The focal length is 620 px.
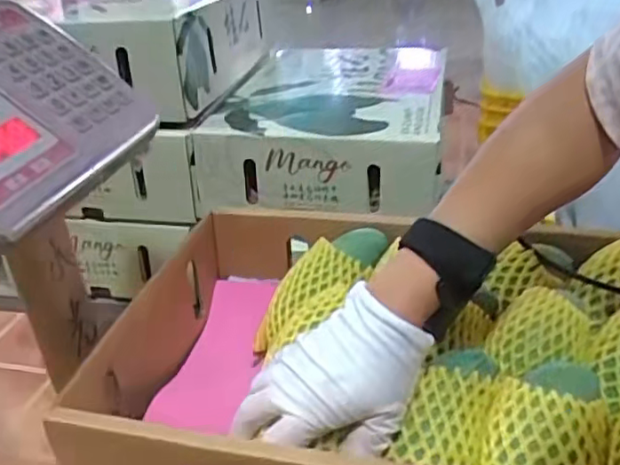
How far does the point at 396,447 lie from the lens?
1.242ft

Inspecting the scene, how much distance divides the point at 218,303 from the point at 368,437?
0.256m

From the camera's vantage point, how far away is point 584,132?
0.369 meters

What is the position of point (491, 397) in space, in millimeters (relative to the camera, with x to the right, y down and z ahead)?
(116, 106, 395)

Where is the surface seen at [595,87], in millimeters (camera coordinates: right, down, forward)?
(164, -83, 354)

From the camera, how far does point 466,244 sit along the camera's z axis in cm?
37.2

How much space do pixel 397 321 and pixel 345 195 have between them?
391mm

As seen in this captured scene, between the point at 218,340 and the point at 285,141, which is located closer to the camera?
the point at 218,340

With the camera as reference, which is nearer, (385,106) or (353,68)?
(385,106)

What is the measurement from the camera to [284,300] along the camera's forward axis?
0.541m

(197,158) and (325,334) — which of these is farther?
(197,158)

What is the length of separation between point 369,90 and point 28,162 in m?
0.579

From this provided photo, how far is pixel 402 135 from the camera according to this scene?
70.4 cm

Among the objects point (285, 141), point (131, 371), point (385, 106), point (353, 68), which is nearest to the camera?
point (131, 371)

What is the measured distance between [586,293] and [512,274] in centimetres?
5.7

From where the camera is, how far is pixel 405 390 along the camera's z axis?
1.223 feet

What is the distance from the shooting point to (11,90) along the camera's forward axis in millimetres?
442

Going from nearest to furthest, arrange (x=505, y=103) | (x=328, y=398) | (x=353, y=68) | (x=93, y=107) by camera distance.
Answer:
(x=328, y=398) → (x=93, y=107) → (x=353, y=68) → (x=505, y=103)

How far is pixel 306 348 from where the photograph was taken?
391mm

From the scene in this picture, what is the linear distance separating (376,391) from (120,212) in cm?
55.8

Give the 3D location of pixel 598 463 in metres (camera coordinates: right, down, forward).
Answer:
(0.170, 0.136, 0.363)

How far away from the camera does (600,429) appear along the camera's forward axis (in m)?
0.370

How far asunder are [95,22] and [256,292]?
41.5 cm
